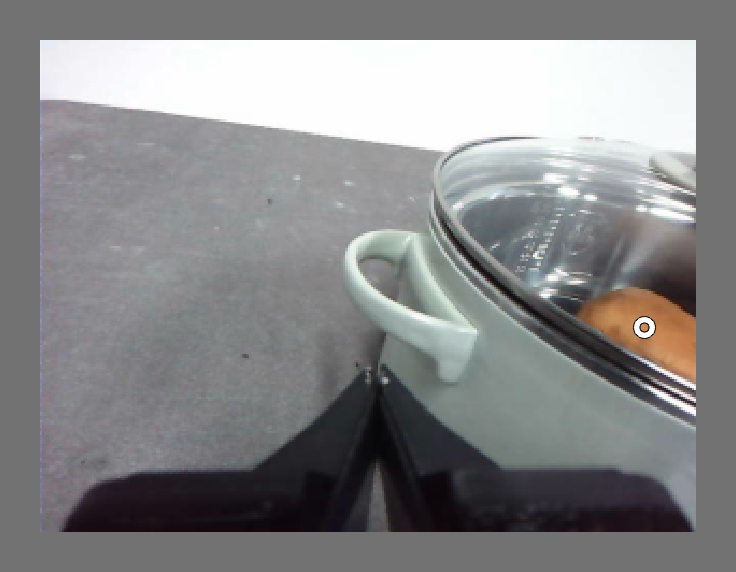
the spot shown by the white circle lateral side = Right.
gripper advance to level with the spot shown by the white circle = 4.4 in.
